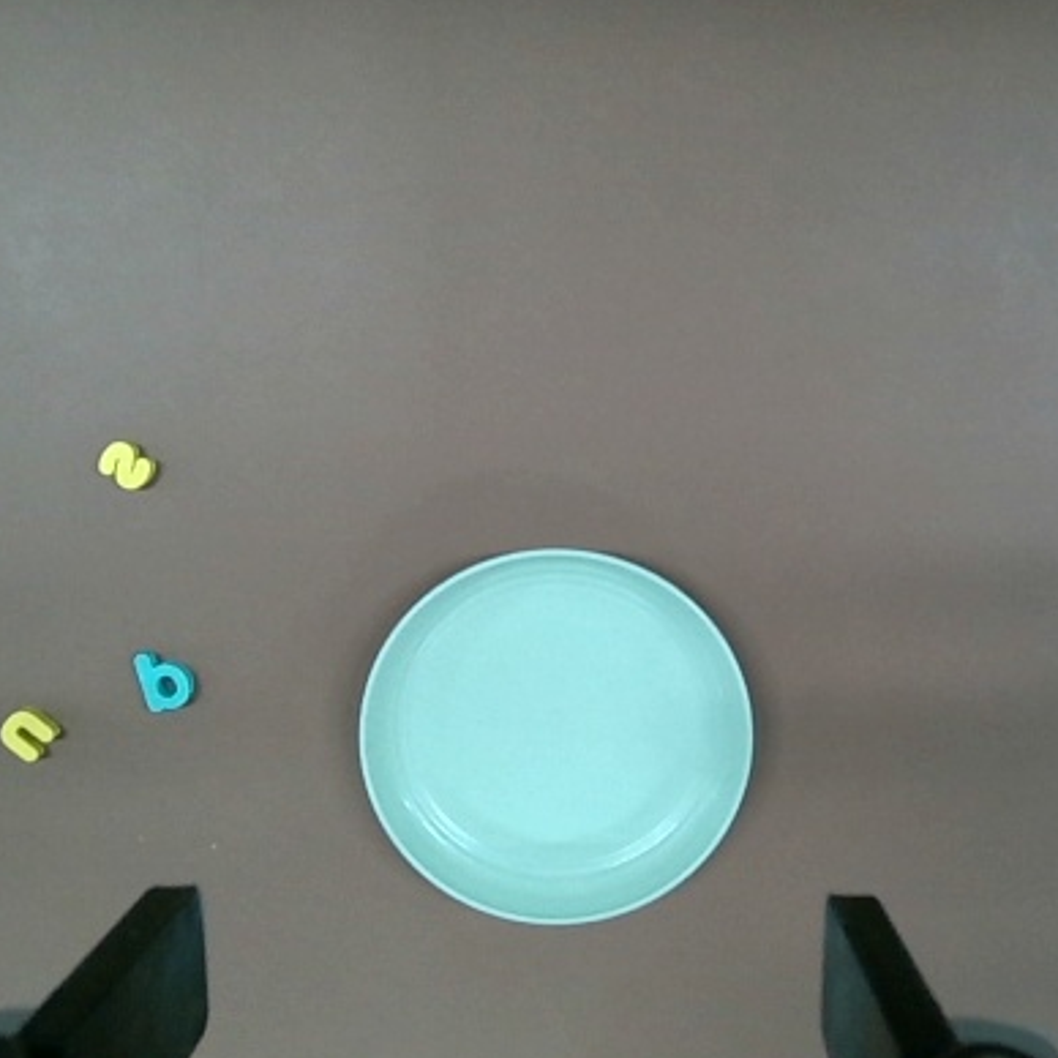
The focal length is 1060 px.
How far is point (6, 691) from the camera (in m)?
0.55
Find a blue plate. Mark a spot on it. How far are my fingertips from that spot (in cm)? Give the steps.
Where the fingertips would meet: at (523, 917), depth ~ 16.4 cm
Blue plate: at (560, 734), depth ~ 55.3 cm
Forward = object depth - fingertip depth = 55.3 - 16.4 = 38.9 cm
Right of the fingertips ~ -0.6 cm
Down from the fingertips ~ 4.6 cm
Distance = sqrt(forward**2 + right**2 + down**2) = sqrt(38.9**2 + (-0.6)**2 + 4.6**2) = 39.2 cm
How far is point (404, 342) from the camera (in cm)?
52.6
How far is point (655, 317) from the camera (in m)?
0.52
